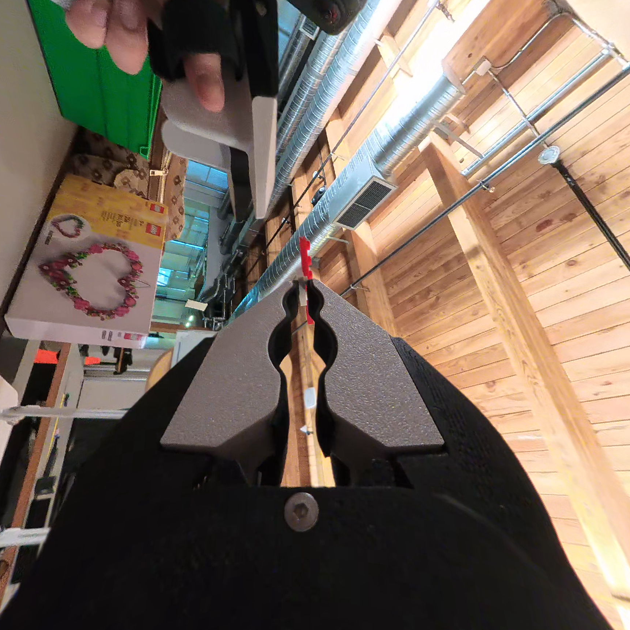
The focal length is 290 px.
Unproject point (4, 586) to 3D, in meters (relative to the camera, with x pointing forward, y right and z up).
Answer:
(0.968, -1.045, -0.910)

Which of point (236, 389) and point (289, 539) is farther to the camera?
point (236, 389)

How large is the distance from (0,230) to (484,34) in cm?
355.8

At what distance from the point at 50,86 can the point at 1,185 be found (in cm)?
15.5

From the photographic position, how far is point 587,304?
1.997m

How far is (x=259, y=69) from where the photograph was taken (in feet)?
0.492

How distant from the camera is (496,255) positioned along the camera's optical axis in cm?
233.3

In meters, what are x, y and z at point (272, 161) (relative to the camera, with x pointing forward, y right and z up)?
(0.174, -0.026, 0.093)

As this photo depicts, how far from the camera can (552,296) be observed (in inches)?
85.36

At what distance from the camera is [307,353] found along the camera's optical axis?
410.8 cm

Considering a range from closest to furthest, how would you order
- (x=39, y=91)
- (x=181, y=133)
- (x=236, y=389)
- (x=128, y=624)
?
(x=128, y=624)
(x=236, y=389)
(x=181, y=133)
(x=39, y=91)

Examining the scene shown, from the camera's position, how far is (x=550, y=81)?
2352 millimetres

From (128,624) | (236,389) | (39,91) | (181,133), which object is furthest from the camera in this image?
(39,91)

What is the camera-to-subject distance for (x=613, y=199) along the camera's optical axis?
195.8 centimetres

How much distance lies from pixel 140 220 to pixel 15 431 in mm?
1495

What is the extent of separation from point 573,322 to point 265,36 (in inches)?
102.38

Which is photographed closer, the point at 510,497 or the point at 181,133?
the point at 510,497

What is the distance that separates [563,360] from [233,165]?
257.6 cm

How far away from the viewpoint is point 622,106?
1.965 m

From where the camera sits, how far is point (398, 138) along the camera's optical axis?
252.8 centimetres

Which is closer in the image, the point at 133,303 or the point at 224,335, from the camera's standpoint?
the point at 224,335

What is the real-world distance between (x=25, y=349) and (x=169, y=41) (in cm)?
44.9

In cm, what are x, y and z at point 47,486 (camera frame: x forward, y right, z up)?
(115.9, -108.3, -68.8)
